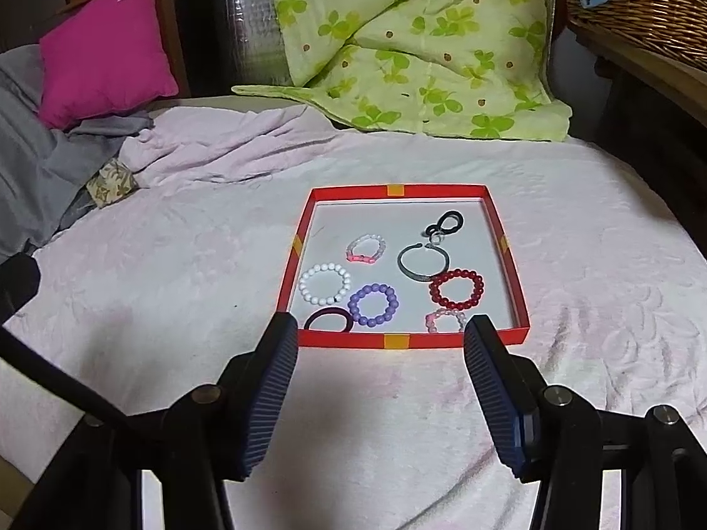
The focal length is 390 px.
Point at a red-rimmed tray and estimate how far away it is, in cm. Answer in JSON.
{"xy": [515, 279], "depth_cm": 42.6}
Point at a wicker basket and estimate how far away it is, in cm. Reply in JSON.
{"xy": [652, 10], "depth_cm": 52.1}
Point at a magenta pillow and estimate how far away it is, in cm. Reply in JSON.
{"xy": [104, 54], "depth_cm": 70.2}
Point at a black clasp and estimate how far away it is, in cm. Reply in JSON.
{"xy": [445, 223], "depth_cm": 54.0}
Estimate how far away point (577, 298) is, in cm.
43.0
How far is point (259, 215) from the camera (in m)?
0.589
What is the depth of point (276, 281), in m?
0.475
